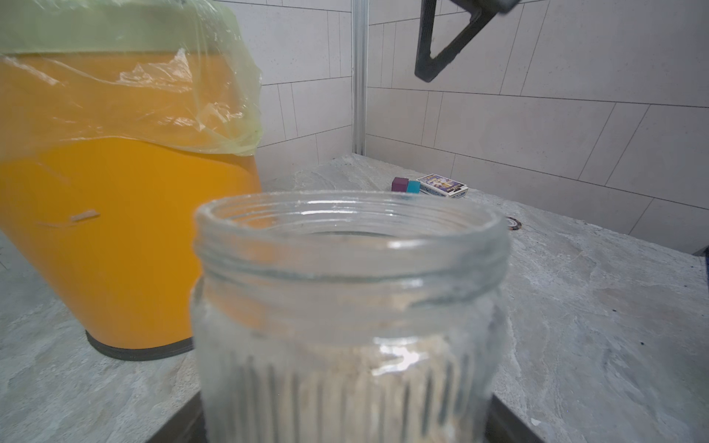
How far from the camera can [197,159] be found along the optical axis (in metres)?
0.20

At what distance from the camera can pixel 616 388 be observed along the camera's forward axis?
0.21 meters

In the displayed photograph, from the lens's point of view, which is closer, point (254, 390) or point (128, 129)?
point (254, 390)

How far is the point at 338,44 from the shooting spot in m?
0.65

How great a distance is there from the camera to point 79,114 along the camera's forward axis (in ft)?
0.47

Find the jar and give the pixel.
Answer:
(350, 307)

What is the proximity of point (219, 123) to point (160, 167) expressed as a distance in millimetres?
53

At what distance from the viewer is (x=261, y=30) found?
0.52 meters

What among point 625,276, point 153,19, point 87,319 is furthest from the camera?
point 625,276

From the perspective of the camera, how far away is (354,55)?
2.265ft

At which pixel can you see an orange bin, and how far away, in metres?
[115,230], 0.180 metres

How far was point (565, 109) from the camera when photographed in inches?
17.17

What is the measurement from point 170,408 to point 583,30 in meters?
0.71

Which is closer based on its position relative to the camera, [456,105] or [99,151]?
[99,151]

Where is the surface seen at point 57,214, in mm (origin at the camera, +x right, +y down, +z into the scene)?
(-191, -11, 164)

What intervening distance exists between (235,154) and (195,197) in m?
0.05

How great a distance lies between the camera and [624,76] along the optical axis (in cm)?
37.8

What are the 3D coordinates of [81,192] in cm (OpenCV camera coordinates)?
(-17.2, -2.4, 16.2)

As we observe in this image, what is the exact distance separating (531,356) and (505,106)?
453 mm
